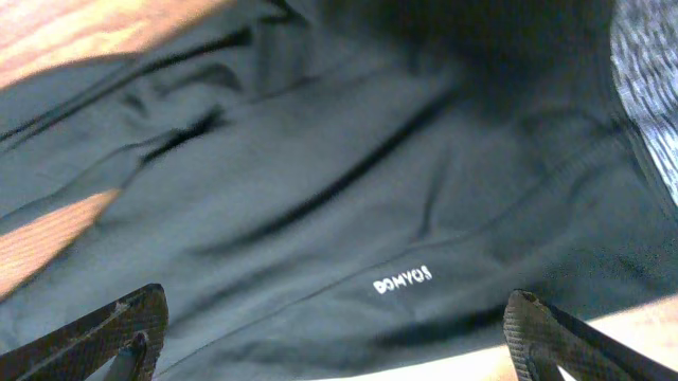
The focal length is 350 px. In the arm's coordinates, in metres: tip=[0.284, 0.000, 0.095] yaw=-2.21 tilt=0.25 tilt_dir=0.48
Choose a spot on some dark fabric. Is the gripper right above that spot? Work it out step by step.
Dark fabric: at (354, 148)
Where the gripper would land: (380, 191)
Error right in the picture ≈ -0.016 m
Error up in the picture ≈ 0.024 m
Picture right, in the arm's axes = (cos(yaw), sin(yaw)) = (cos(-2.21), sin(-2.21)) = (-0.597, -0.803)
Picture up, in the arm's axes = (-sin(yaw), cos(yaw)) = (0.803, -0.597)
Move = error right · picture right + error up · picture up = -0.016 · (-0.597, -0.803) + 0.024 · (0.803, -0.597) = (0.029, -0.001) m
New position = tip + move = (0.284, 0.000) + (0.029, -0.001) = (0.313, -0.001) m
Distance to move = √(0.029² + (-0.001)²) = 0.029 m
Lined up (within 0.02 m)? 0.029 ≥ 0.02, so no
